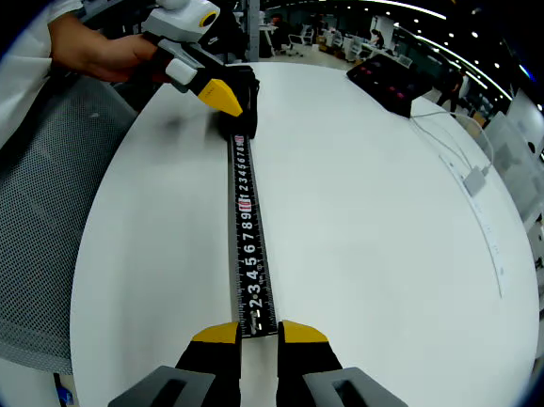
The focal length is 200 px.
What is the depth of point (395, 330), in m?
0.12
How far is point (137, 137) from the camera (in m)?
0.26
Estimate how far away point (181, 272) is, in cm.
14.5
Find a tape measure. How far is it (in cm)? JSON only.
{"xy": [254, 293], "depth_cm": 12.2}
